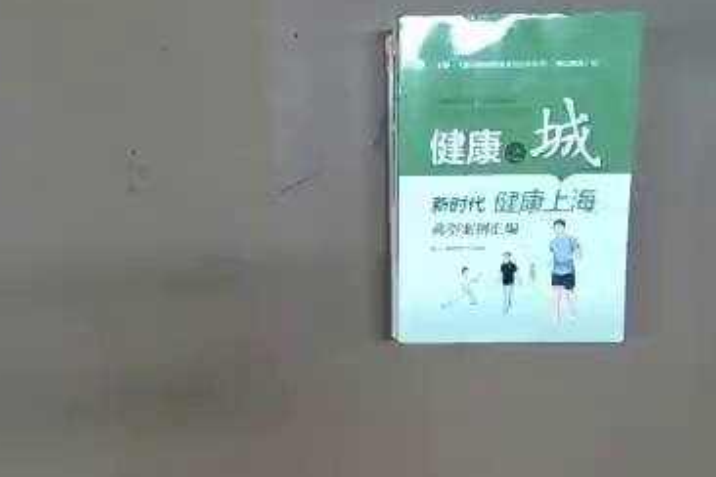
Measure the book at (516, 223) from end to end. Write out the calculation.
Physical size ≈ 23.9 cm
Endpoints: (514, 13), (518, 340)
Apparent size = √((518 - 514)² + (340 - 13)²) = 327 px
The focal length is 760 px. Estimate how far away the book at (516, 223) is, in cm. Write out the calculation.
Distance = focal length × physical size / apparent size = 760 × 23.9 / 327 = 55.5 cm
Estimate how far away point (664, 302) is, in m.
0.618
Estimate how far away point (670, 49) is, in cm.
58.0
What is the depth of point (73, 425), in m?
0.648
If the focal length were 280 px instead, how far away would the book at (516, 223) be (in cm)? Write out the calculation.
Distance = focal length × physical size / apparent size = 280 × 23.9 / 327 = 20.5 cm
